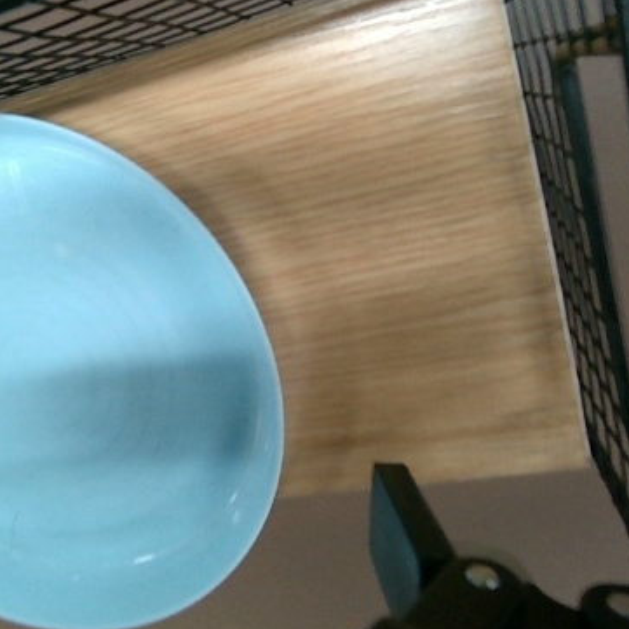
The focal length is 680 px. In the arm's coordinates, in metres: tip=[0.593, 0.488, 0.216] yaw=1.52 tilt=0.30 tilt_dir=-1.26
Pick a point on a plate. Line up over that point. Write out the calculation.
Plate: pixel (6, 300)
Going straight down, the gripper lands at: (230, 398)
Error right in the image ≈ -0.077 m
Error up in the image ≈ 0.024 m
Image right, in the arm's axes = (cos(yaw), sin(yaw)) = (cos(1.52), sin(1.52)) = (0.051, 0.999)
Image up, in the arm's axes = (-sin(yaw), cos(yaw)) = (-0.999, 0.051)
Move = error right * image right + error up * image up = -0.077 * (0.051, 0.999) + 0.024 * (-0.999, 0.051) = (-0.028, -0.076) m
Target = tip + move = (0.593, 0.488) + (-0.028, -0.076) = (0.565, 0.412) m
Length of the move = sqrt((-0.028)^2 + (-0.076)^2) = 0.081 m
Already lined up (within 0.02 m)? 0.081 >= 0.02, so no
